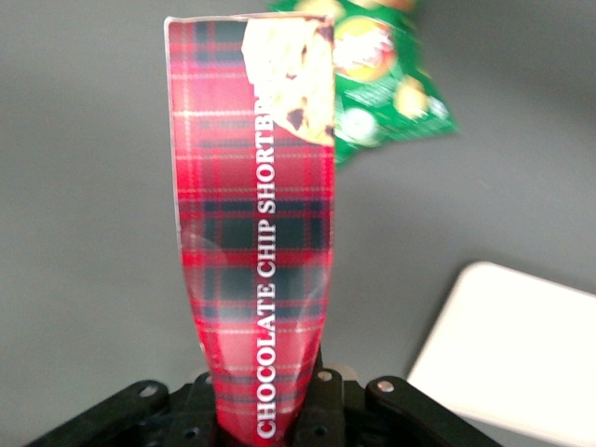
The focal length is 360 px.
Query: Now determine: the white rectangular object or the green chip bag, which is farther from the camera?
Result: the white rectangular object
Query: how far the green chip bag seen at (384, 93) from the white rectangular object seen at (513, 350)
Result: 45.8 cm
